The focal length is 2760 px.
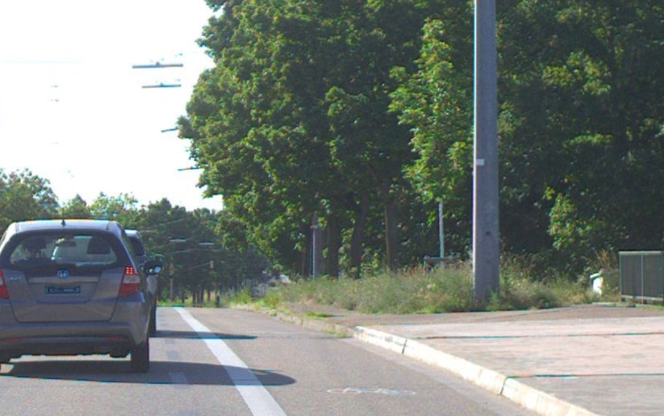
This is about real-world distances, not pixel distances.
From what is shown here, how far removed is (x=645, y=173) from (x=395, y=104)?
769 centimetres

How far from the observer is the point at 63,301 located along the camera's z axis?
25964 millimetres

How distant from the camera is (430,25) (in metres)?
68.6

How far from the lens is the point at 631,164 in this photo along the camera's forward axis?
62.3 m

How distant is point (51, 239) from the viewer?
27.6 metres

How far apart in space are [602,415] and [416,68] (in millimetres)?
48549

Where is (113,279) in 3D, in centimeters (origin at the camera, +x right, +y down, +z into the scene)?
(-204, 66, 2574)

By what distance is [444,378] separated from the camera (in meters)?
26.5

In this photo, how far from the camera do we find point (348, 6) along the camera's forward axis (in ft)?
229

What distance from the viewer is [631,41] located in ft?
232

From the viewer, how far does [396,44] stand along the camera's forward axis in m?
68.5

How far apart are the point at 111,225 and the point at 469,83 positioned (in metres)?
33.4

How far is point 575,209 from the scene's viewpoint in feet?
236

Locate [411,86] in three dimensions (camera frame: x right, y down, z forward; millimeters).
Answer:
(1969, -2960, 68422)

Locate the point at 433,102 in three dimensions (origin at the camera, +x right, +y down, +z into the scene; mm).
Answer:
(2159, -2215, 59316)

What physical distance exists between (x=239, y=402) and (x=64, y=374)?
4410mm

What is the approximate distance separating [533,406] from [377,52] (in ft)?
153
